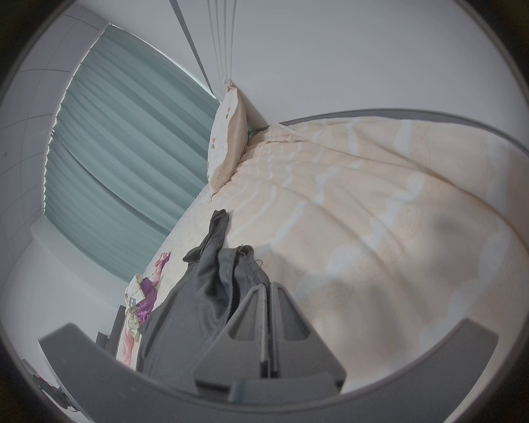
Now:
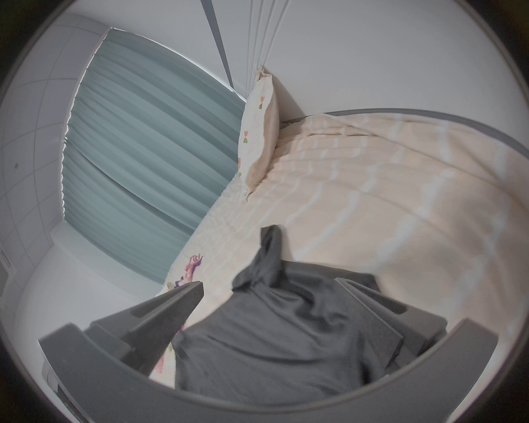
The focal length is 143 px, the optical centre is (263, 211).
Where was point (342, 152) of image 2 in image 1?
[282, 156]
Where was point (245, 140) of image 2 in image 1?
[213, 146]
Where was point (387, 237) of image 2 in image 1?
[286, 220]
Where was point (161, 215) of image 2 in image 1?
[138, 215]
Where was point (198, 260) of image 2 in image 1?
[167, 256]
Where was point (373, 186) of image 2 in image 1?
[290, 182]
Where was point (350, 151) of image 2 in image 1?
[287, 155]
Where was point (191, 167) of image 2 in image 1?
[171, 169]
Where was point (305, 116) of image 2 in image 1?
[268, 126]
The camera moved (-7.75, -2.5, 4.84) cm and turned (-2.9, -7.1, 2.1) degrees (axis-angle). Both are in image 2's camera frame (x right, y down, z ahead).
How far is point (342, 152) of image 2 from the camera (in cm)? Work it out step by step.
In image 1: (282, 156)
Lens distortion: too large to triangulate
Estimated depth ≈ 24.1 cm
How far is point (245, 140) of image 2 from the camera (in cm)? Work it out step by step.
In image 1: (213, 146)
Lens distortion: too large to triangulate
Estimated depth ≈ 46.2 cm
